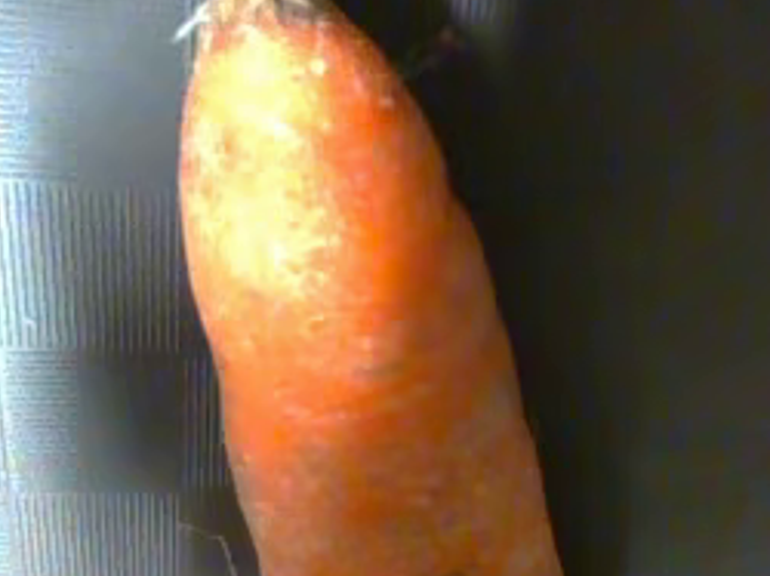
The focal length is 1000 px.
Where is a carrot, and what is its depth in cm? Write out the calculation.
Location: (380, 445)
Edges: (242, 498), (524, 431)
Size in pixels = sqrt((524 - 242)^2 + (498 - 431)^2) = 290 px
Actual size: about 2.0 cm
Depth = focal length * actual size / size in pixels = 1000 * 2.0 / 290 = 6.9 cm
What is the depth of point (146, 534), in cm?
8.1
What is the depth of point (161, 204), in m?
0.067
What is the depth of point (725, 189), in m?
0.076
